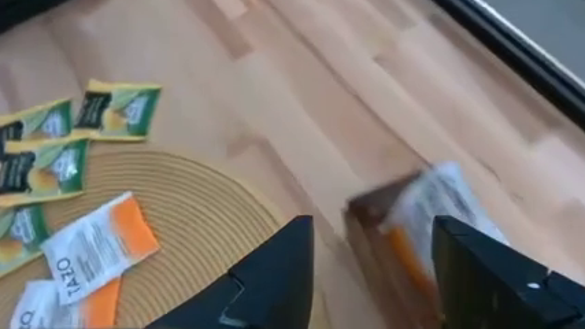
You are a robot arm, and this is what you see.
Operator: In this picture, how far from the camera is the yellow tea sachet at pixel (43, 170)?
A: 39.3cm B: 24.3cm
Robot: A: 39.3cm
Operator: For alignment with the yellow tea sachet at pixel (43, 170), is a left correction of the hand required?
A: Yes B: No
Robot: A: Yes
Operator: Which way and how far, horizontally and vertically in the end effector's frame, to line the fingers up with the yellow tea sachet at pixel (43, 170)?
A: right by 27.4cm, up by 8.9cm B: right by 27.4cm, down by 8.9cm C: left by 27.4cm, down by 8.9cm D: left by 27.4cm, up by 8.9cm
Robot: C: left by 27.4cm, down by 8.9cm
